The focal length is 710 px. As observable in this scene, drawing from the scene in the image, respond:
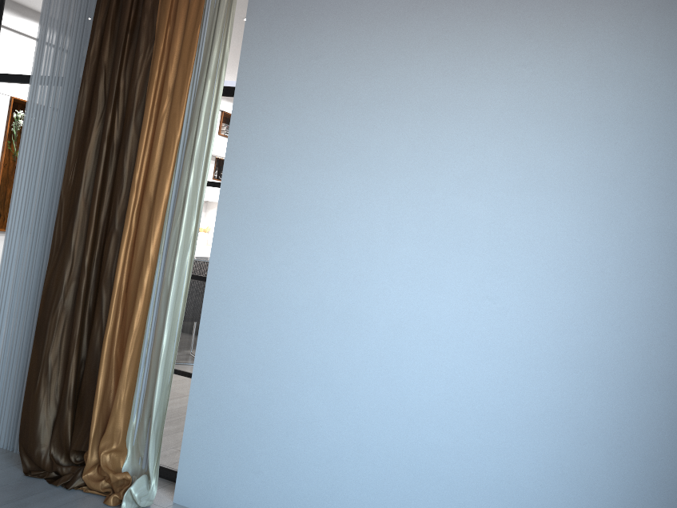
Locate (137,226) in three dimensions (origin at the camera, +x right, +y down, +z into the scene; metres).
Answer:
(-1.04, -0.14, 3.69)

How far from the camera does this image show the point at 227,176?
357cm

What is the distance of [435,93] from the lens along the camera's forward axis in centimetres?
312

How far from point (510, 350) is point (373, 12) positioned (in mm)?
1655

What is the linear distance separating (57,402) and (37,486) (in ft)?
1.33

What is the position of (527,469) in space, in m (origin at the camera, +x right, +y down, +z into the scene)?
(0.77, 0.87, 2.89)

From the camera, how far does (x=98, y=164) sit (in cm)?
370

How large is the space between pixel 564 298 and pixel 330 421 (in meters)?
1.19

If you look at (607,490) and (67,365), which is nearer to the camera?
(607,490)

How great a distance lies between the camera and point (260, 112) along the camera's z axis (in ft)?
11.5

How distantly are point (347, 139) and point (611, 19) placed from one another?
1.24 m

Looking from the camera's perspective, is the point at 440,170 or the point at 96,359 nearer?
the point at 440,170

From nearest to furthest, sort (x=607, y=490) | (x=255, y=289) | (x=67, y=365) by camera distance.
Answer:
(x=607, y=490), (x=255, y=289), (x=67, y=365)

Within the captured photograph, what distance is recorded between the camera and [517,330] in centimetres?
293

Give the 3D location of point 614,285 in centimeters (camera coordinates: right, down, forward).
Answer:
(109, 12, 277)

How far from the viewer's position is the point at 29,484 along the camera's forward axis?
361cm

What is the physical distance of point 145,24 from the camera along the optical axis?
3.70 meters

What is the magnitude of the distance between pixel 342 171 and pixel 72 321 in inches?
65.2

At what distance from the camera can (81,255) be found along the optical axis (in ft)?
12.4

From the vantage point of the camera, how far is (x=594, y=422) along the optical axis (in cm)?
279

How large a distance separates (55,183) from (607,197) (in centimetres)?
292

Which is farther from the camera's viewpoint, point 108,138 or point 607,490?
point 108,138

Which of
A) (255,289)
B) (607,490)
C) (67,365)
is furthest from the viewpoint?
(67,365)
